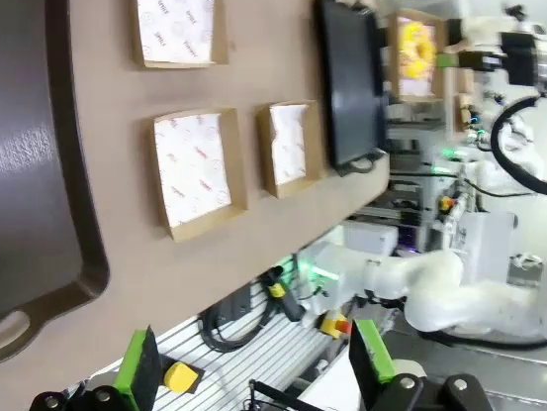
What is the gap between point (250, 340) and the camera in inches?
31.47

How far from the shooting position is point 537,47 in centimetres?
40.7

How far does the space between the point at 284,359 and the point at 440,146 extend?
79.55 inches

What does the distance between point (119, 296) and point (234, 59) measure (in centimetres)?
35.0

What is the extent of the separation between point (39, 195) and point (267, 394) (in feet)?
1.98

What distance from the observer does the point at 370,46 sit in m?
0.82

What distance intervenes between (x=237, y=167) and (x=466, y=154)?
99.27 inches

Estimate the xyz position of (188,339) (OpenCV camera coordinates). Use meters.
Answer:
(-0.167, 0.262, 0.655)

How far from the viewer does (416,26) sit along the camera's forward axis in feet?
1.56

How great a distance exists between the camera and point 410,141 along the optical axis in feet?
7.75

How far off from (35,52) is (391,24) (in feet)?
1.51

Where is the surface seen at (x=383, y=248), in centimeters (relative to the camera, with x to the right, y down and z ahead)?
(71.8, 27.5, 225.1)

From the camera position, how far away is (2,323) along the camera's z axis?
0.865 feet

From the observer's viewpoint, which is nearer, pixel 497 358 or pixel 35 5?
pixel 35 5

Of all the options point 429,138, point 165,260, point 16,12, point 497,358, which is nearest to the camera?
point 16,12

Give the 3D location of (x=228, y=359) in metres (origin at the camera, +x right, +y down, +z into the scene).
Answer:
(-0.100, 0.348, 0.756)

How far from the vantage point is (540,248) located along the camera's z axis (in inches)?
118.59

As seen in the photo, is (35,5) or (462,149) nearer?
(35,5)

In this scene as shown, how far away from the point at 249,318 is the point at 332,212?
12.16 inches

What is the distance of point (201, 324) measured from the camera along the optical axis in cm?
67.4

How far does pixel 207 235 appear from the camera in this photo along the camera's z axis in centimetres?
47.7

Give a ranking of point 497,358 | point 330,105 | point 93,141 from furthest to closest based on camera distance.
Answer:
point 497,358
point 330,105
point 93,141

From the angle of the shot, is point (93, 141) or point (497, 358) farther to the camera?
point (497, 358)
